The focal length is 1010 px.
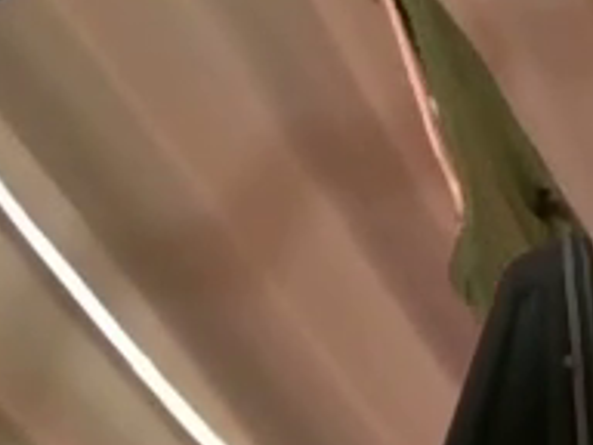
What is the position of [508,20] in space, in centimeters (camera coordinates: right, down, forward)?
(14.5, -14.0, 69.2)

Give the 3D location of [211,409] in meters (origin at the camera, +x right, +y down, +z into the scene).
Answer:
(-0.059, 0.136, 0.760)

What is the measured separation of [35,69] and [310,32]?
0.16 meters

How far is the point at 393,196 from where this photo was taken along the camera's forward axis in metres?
0.72

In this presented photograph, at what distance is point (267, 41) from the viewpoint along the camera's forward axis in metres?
0.66

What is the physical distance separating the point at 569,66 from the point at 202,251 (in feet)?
0.95

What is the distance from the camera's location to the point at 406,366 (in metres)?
0.79

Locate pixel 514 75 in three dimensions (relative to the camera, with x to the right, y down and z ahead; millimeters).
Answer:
(156, -106, 719)

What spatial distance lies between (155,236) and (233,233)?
1.94 inches

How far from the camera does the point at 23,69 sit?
0.64 metres

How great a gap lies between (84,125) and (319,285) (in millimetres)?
191

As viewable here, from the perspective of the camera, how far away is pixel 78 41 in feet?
2.10

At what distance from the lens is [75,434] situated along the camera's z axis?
2.423 feet

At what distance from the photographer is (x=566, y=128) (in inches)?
28.93

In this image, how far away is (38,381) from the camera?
2.353 ft

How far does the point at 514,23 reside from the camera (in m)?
0.70
